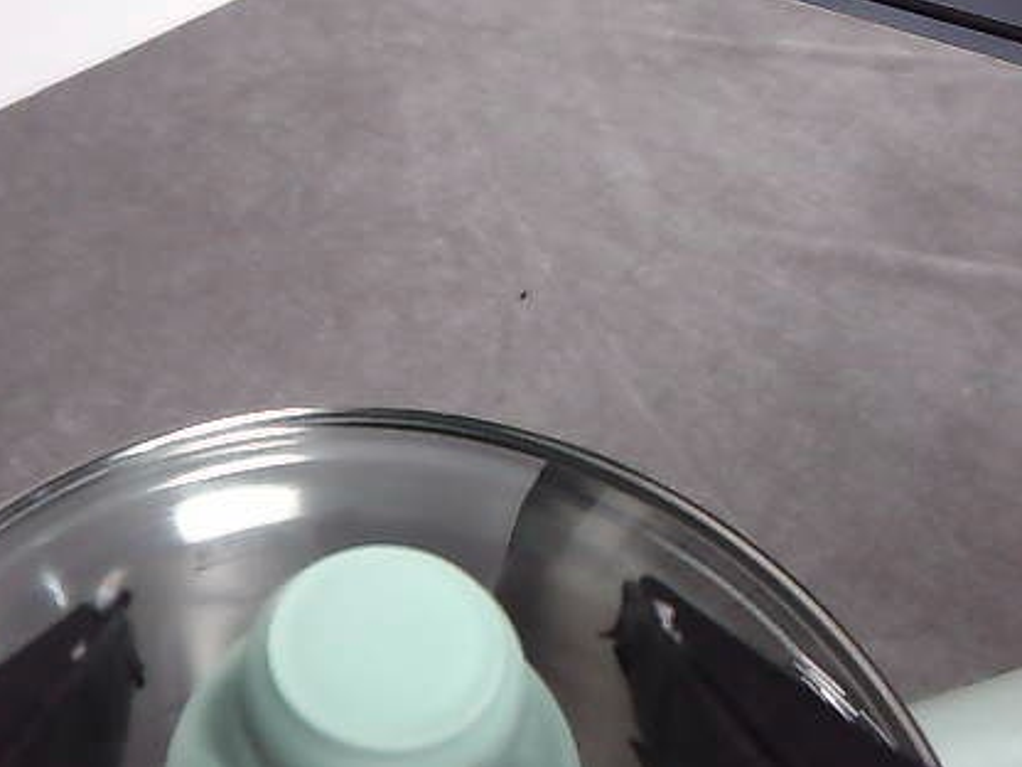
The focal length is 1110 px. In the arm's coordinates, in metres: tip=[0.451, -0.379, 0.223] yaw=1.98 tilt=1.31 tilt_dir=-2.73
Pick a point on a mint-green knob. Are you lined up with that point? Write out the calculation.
Mint-green knob: at (374, 733)
Where the gripper would land if it went straight down: (391, 618)
Gap right in the picture ≈ -0.001 m
Gap up in the picture ≈ -0.013 m
Picture right, in the arm's axes = (cos(yaw), sin(yaw)) = (cos(1.98), sin(1.98)) = (-0.398, 0.917)
Picture up, in the arm's axes = (-sin(yaw), cos(yaw)) = (-0.917, -0.398)
Move = gap right × picture right + gap up × picture up = -0.001 × (-0.398, 0.917) + (-0.013) × (-0.917, -0.398) = (0.012, 0.004) m
Goal = tip + move = (0.451, -0.379) + (0.012, 0.004) = (0.463, -0.375) m
Distance to move = √(0.012² + 0.004²) = 0.013 m
Lined up (within 0.02 m)? 0.013 < 0.02, so yes
